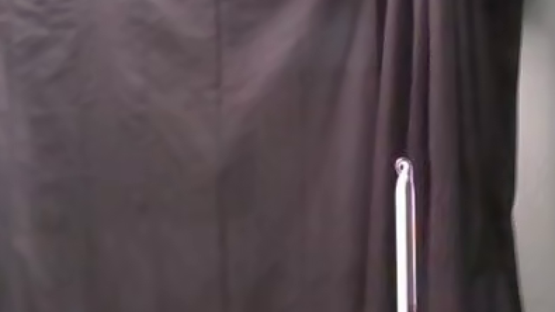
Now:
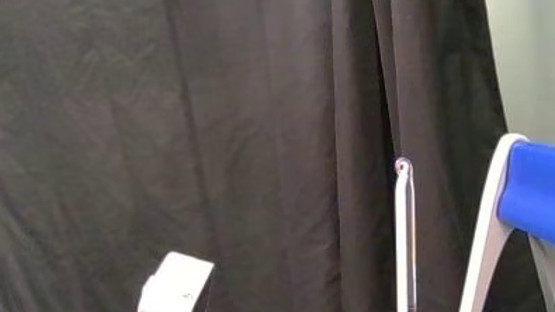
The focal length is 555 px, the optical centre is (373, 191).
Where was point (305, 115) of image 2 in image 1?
[335, 305]
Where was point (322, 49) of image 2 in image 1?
[358, 246]
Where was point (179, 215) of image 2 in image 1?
out of view
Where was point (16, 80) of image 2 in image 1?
[71, 237]
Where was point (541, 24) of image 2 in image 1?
out of view
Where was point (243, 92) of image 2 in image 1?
[279, 273]
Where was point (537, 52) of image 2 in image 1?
out of view
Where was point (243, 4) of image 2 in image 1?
[290, 194]
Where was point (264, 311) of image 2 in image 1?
out of view
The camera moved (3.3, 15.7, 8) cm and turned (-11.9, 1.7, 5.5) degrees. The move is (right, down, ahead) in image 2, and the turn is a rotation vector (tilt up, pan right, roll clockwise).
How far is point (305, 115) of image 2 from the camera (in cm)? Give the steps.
Same point in image 1: (335, 305)
Lens distortion: small
With the camera's turn undone = (335, 305) rotated by (11.9, -1.7, -5.5) degrees = (325, 192)
Disparity in y = 192 - 115 = 77 px
Pixels from centre = 192 - 191 = 1 px
Depth = (focal length * move down - pixels from centre * move ahead) / disparity = (555 * 15.7 - 1 * 8) / 77 = (8713.5 - 8) / 77 = 8705.5 / 77 = 113.1 cm
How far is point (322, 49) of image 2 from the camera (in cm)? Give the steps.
Same point in image 1: (358, 246)
Lens distortion: small
With the camera's turn undone = (358, 246) rotated by (11.9, -1.7, -5.5) degrees = (341, 132)
Disparity in y = 132 - 49 = 83 px
Pixels from centre = 132 - 191 = -59 px
Depth = (focal length * move down - pixels from centre * move ahead) / disparity = (555 * 15.7 - (-59) * 8) / 83 = (8713.5 - (-472)) / 83 = 9185.5 / 83 = 110.7 cm
